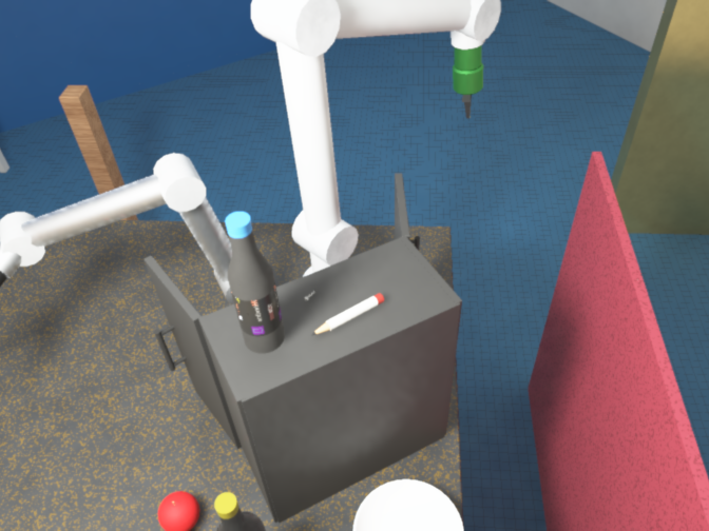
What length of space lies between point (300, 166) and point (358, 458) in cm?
56.1

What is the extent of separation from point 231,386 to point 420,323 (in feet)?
0.947

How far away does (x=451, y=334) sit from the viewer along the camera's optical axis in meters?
1.014

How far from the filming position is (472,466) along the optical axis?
2012 millimetres

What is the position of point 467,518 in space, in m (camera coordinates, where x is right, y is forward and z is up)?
(0.337, 1.896, -0.755)

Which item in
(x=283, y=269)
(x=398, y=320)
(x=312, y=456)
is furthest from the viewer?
(x=283, y=269)

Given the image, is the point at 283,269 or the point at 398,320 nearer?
the point at 398,320

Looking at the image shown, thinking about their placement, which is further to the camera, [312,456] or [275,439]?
[312,456]

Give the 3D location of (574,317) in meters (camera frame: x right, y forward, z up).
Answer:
(0.558, 1.618, -0.133)

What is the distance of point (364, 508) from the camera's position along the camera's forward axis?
3.667ft

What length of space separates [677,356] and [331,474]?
1.652 meters

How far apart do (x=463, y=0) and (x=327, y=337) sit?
2.767ft

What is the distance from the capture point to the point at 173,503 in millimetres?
1106

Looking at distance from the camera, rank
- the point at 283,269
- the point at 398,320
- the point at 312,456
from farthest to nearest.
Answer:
the point at 283,269 → the point at 312,456 → the point at 398,320

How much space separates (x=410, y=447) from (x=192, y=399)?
1.542ft

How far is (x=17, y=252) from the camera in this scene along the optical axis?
1.154 m

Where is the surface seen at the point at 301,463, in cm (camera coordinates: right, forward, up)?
(-8.8, 104.7, -32.5)

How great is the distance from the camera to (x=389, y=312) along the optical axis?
964 mm

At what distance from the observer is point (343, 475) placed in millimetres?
1151

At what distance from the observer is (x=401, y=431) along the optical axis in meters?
1.149

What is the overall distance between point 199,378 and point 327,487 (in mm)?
313

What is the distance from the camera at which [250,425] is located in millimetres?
908
